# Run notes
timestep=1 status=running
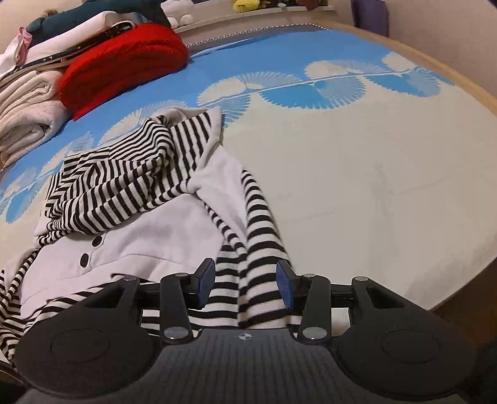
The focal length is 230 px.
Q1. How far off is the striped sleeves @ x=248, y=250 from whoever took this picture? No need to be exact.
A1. 235 mm.

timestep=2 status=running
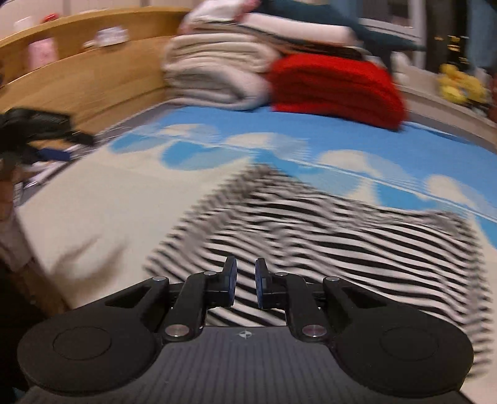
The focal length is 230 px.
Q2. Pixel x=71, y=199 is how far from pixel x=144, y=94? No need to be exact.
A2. 816 mm.

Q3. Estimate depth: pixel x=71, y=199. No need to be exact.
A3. 499 mm.

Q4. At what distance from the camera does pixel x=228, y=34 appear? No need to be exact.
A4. 869 mm.

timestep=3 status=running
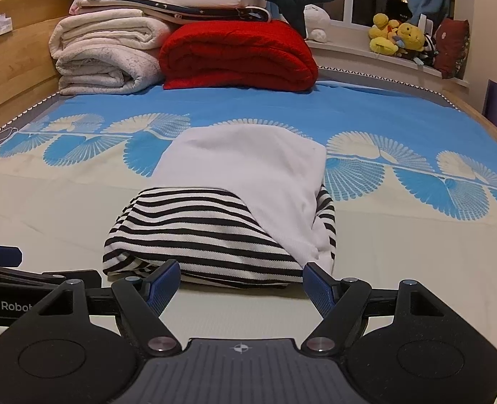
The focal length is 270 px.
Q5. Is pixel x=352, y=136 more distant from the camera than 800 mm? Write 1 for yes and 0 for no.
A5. 0

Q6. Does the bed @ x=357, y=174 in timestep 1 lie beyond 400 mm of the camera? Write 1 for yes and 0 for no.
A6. 0

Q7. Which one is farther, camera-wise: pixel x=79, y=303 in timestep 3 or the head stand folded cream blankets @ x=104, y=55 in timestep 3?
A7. The head stand folded cream blankets @ x=104, y=55 in timestep 3.

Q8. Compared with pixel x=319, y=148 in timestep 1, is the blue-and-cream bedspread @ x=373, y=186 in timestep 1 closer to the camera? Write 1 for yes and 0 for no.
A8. 1

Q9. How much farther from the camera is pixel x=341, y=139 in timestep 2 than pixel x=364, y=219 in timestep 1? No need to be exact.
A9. 434 mm.

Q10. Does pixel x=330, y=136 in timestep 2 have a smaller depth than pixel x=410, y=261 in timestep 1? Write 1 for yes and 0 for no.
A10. 0

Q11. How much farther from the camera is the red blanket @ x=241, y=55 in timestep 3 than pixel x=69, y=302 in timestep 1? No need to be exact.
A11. 634 mm.

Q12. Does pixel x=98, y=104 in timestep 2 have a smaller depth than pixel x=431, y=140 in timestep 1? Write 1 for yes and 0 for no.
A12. 0

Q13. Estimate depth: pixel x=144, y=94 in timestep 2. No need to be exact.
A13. 1057 mm.

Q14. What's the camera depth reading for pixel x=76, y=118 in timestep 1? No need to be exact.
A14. 809 mm.

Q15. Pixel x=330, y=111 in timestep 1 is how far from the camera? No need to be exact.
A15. 432 mm.

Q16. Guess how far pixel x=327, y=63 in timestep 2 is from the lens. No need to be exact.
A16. 743 mm.

